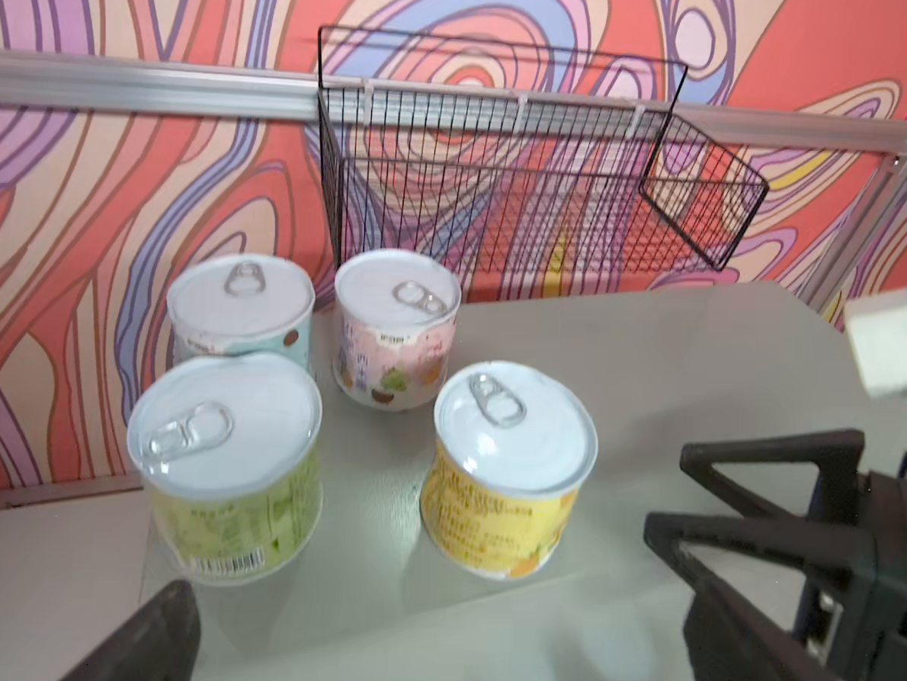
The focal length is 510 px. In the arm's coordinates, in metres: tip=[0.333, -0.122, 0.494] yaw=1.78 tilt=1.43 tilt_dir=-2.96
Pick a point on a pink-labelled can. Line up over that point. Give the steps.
Pink-labelled can: at (400, 292)
Where the gripper would land: below the picture
Offset right in the picture ≈ -0.011 m
Offset up in the picture ≈ 0.209 m
Picture right, in the arm's axes = (cos(yaw), sin(yaw)) = (cos(1.78), sin(1.78)) = (-0.208, 0.978)
Picture up, in the arm's axes = (-sin(yaw), cos(yaw)) = (-0.978, -0.208)
Move = offset right × picture right + offset up × picture up = -0.011 × (-0.208, 0.978) + 0.209 × (-0.978, -0.208) = (-0.202, -0.054) m
Target = tip + move = (0.333, -0.122) + (-0.202, -0.054) = (0.131, -0.176) m
Length of the move = √((-0.202)² + (-0.054)²) = 0.209 m
Already lined up (within 0.02 m)? 0.209 ≥ 0.02, so no
